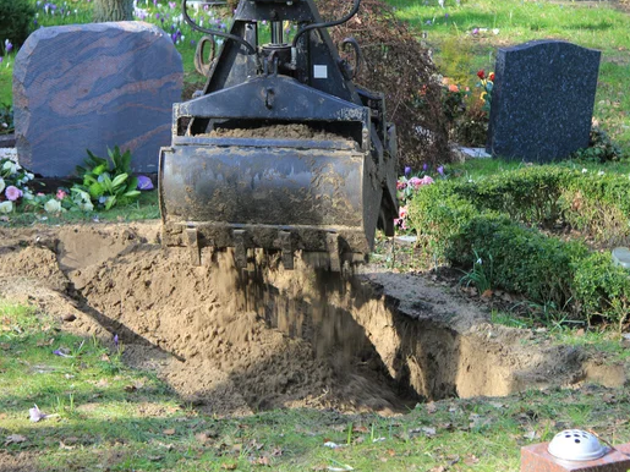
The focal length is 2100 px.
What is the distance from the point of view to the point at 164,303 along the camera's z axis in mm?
13501

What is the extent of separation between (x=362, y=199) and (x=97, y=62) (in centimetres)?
917

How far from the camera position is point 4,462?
8.74 m

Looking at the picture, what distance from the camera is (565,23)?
32.6 metres

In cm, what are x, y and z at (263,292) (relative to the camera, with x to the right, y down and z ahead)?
(-32, 36, 1329)

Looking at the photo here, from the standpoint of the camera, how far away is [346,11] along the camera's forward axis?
19.2 metres

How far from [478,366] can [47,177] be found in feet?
24.0

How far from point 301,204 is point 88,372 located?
1455mm

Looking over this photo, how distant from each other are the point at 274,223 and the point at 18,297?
2.53 m

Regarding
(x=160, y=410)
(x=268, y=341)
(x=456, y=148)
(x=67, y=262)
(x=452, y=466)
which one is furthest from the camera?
(x=456, y=148)

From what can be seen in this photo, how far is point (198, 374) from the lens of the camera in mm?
11766

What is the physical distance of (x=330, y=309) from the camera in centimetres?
1361

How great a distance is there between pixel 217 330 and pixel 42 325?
45.7 inches

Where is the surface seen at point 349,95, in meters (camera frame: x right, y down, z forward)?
(0.20, -0.80, 12.04)

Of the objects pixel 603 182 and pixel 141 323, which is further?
pixel 603 182

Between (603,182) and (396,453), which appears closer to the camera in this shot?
(396,453)

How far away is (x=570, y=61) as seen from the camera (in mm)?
21748

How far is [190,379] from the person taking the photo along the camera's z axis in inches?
458

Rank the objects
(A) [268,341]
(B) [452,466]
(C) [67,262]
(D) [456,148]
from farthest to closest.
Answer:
(D) [456,148], (C) [67,262], (A) [268,341], (B) [452,466]

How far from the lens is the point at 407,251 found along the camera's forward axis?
1566cm

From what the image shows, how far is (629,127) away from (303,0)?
41.8ft

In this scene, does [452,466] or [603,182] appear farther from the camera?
[603,182]

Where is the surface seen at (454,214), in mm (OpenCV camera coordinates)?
(980, -150, 14772)
